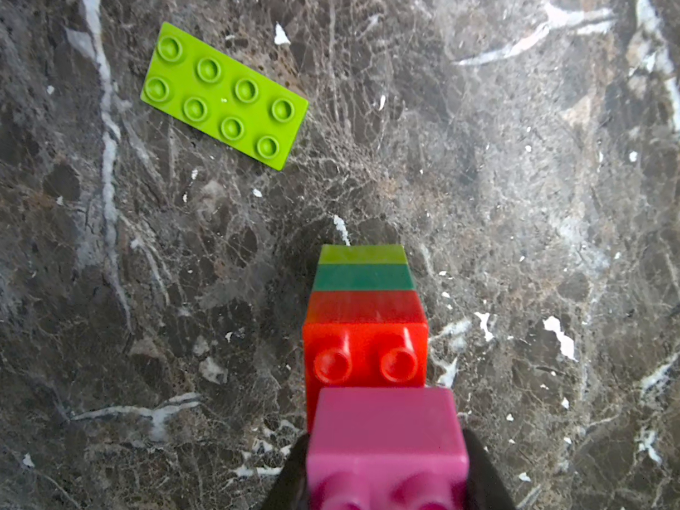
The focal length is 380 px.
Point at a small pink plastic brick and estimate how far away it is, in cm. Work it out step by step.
Pixel: (389, 458)
Opposite edges: (309, 483), (464, 483)
Size in the image = 464 - 309 = 155 px
Real size: about 3.0 cm
Depth = focal length * real size / size in the image = 380 * 3.0 / 155 = 7.4 cm
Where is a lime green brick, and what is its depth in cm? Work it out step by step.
Pixel: (199, 86)
Opposite edges: (203, 132), (239, 63)
Size in the image = sqrt((239 - 203)^2 + (132 - 63)^2) = 78 px
Real size: about 3.1 cm
Depth = focal length * real size / size in the image = 380 * 3.1 / 78 = 15.1 cm
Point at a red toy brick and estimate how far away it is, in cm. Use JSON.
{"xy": [366, 330], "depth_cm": 9.4}
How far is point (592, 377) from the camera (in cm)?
21.9
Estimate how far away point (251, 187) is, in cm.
17.9
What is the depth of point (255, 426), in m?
0.216
